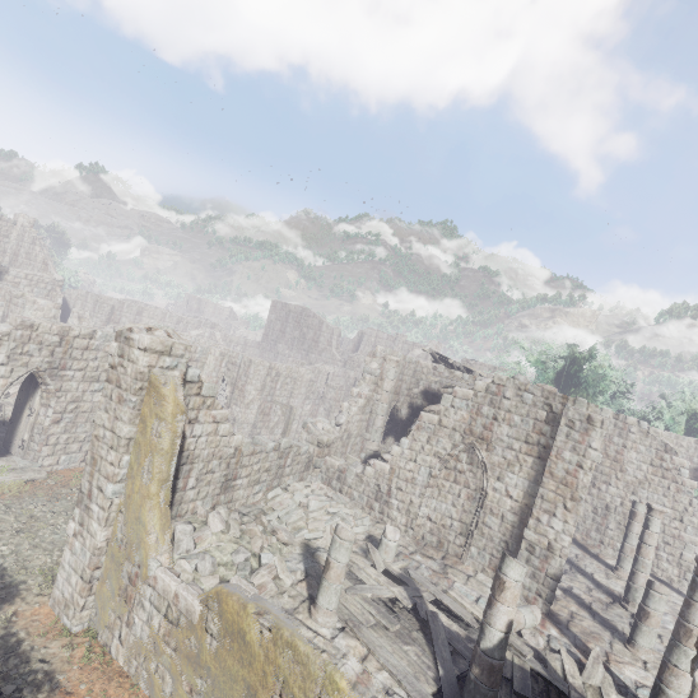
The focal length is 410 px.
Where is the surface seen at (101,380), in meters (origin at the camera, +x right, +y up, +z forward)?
(-11.43, -1.43, 18.49)

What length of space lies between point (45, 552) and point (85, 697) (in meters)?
5.64

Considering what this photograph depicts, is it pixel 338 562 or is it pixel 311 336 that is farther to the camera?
pixel 311 336

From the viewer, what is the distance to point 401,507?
54.2 ft

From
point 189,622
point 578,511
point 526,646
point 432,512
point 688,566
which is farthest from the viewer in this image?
point 688,566

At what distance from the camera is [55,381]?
16794mm

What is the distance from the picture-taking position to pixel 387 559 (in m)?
13.4

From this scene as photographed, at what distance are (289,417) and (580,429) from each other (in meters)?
12.2

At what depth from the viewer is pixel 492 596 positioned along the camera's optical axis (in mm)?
8570

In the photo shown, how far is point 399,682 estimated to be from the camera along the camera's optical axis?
8886mm

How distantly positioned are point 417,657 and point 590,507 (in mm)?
16612

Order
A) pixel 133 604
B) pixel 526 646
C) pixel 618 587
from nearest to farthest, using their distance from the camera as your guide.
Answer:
pixel 133 604
pixel 526 646
pixel 618 587

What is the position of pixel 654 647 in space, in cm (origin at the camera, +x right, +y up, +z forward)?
(957, -938, 1357)

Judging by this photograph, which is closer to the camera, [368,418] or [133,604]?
[133,604]

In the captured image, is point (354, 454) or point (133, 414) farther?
point (354, 454)

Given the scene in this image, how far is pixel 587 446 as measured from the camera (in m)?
13.7

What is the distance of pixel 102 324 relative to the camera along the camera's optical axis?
39837 mm

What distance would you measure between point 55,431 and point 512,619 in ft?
60.0

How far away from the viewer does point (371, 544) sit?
13734 mm

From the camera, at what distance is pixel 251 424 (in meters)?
27.7

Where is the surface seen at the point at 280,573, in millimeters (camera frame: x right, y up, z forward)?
(-1843, -6013, 11145)

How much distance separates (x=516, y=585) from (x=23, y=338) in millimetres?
18098

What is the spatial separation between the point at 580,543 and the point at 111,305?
4268cm
